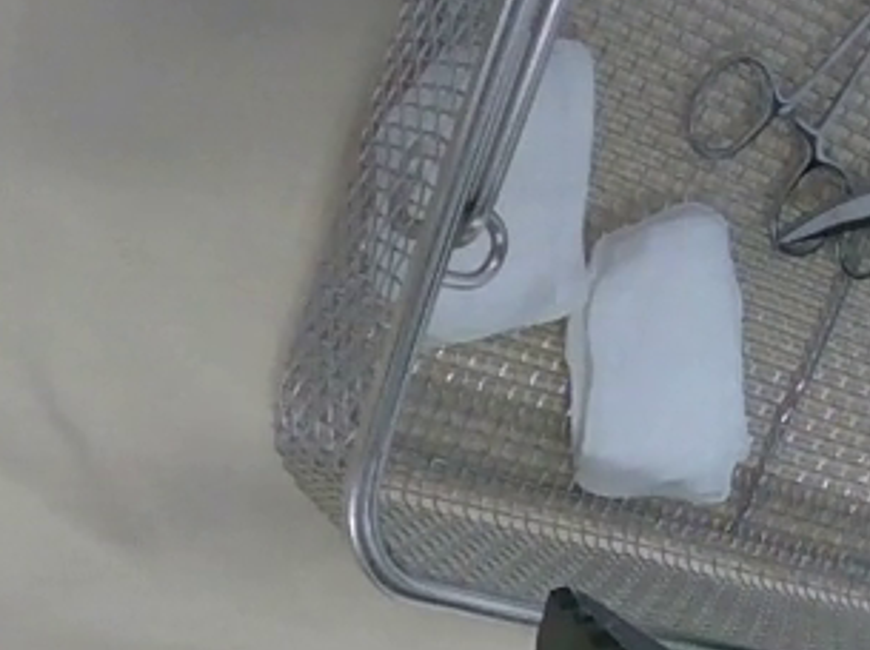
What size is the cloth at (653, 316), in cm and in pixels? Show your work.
Physical span: about 7.6 cm
Edge pixels: (648, 219), (664, 495)
Apparent span = sqrt((664 - 648)^2 + (495 - 219)^2) = 276 px
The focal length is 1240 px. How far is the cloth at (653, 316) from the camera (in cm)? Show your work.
Distance from the camera = focal length * physical span / apparent span = 1240 * 7.6 / 276 = 34.1 cm
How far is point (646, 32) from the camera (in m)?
0.31
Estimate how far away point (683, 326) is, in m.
0.33
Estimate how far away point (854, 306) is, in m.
0.36
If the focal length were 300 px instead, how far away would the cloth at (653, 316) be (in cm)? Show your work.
Distance from the camera = focal length * physical span / apparent span = 300 * 7.6 / 276 = 8.3 cm
